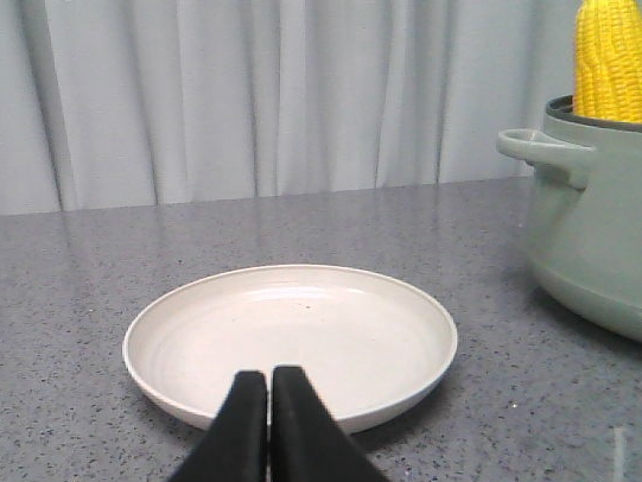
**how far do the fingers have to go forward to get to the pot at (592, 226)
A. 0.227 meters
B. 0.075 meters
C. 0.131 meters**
A

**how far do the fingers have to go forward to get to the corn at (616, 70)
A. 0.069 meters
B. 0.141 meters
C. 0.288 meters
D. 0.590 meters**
C

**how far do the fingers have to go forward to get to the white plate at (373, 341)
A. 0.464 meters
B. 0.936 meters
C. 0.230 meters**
C

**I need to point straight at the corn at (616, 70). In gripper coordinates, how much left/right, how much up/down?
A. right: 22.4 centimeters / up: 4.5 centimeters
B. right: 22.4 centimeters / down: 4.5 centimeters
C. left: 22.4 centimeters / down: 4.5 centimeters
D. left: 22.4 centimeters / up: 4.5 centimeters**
A

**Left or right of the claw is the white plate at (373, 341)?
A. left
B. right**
B

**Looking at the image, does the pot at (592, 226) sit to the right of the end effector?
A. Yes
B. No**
A

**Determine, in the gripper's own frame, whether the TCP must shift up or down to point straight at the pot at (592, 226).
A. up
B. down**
B

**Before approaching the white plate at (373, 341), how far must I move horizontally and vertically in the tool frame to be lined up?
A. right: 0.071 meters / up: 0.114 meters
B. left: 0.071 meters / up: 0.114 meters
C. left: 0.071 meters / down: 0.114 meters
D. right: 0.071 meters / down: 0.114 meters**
D

